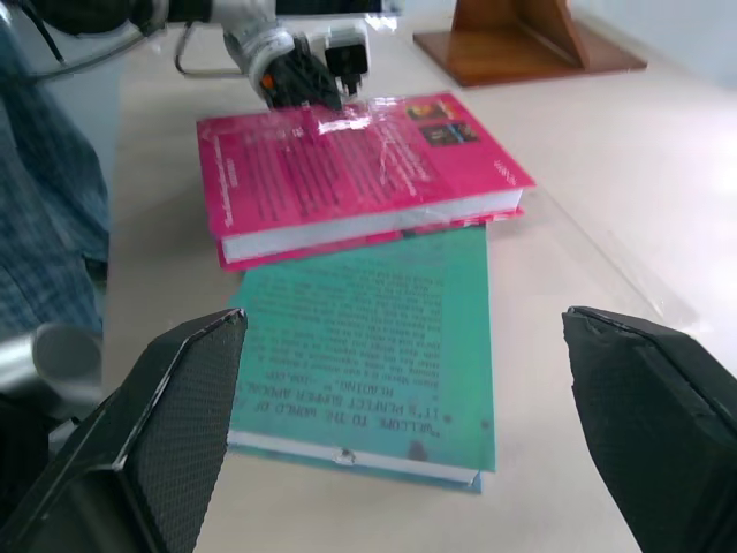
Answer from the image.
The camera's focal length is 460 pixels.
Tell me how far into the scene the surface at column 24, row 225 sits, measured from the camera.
77.0 cm or so.
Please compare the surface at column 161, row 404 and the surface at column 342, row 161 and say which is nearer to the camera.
Going with the surface at column 161, row 404.
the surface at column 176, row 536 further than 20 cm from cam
No
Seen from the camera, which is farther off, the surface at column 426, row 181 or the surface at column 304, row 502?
I'd go with the surface at column 426, row 181.
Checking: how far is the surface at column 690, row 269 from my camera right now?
Approximately 35.0 cm.
